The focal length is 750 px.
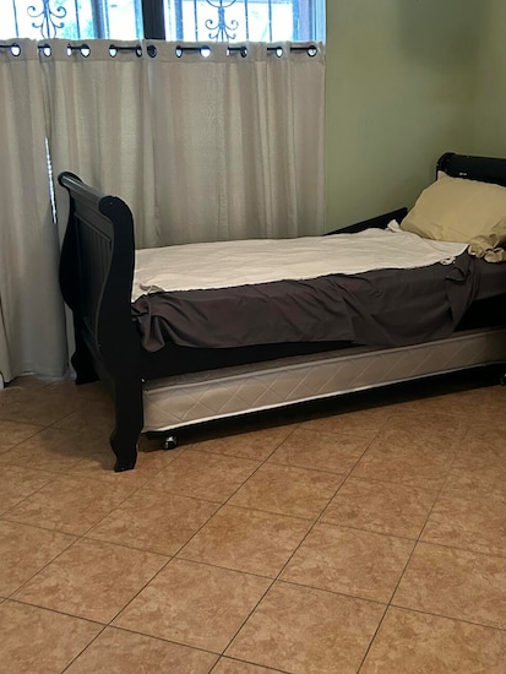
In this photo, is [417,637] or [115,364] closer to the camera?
[417,637]

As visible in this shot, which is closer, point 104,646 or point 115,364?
point 104,646

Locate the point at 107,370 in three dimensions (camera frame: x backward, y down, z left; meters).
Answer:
(-2.76, 0.12, 0.52)

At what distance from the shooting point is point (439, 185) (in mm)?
3678

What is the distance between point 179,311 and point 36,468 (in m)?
0.78

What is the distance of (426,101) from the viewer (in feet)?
12.9

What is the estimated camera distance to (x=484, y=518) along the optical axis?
7.65 feet

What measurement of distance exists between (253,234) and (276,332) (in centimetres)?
112

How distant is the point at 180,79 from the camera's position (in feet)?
11.3

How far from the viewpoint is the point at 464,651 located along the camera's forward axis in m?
1.81

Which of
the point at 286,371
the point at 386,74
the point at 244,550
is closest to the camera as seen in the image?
the point at 244,550

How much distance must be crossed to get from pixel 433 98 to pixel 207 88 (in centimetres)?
128

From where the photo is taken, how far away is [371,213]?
4017mm

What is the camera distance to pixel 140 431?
274 cm

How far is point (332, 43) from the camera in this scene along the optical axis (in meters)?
3.68

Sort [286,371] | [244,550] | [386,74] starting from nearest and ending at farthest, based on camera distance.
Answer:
[244,550], [286,371], [386,74]

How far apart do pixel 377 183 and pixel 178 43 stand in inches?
50.4

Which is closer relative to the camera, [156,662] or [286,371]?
[156,662]

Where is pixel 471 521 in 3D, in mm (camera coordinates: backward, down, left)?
(-2324, 571, -678)

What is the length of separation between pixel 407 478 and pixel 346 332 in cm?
61

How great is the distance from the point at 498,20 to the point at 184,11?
5.37ft

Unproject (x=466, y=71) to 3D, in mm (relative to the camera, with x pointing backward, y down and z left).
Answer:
(-3969, -1461, -1173)

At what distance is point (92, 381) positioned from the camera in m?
3.62
